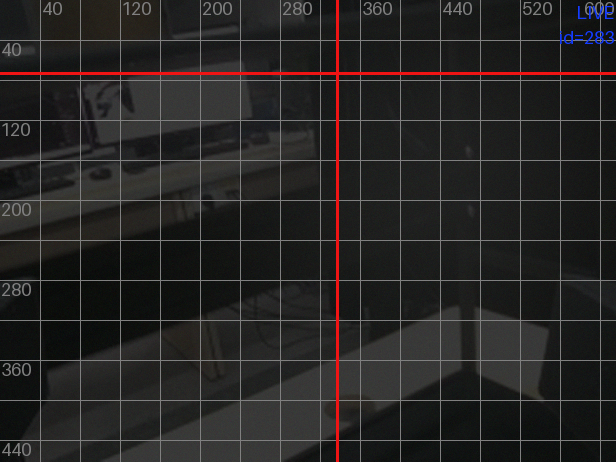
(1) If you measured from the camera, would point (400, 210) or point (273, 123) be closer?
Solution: point (400, 210)
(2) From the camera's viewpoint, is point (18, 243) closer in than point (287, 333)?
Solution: yes
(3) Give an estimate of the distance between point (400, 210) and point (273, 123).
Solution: 1.81 m
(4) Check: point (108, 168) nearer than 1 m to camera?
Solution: no
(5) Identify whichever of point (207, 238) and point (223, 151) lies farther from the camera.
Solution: point (223, 151)
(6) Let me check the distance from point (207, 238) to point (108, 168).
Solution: 1.49 m
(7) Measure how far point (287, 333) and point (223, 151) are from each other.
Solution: 0.74 m
